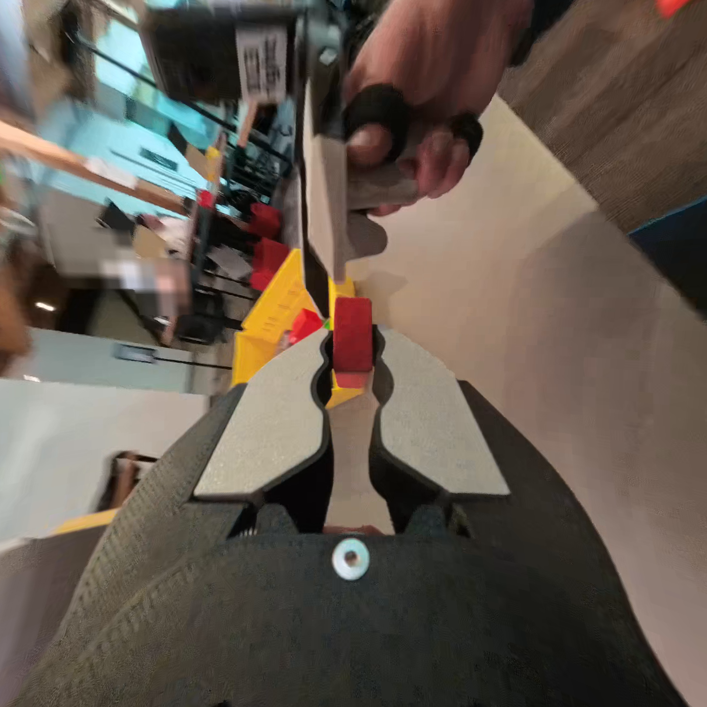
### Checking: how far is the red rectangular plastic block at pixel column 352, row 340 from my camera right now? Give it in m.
0.115

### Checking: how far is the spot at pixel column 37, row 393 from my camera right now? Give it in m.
3.668

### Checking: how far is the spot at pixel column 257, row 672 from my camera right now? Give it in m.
0.038

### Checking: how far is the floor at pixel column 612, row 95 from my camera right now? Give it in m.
0.824

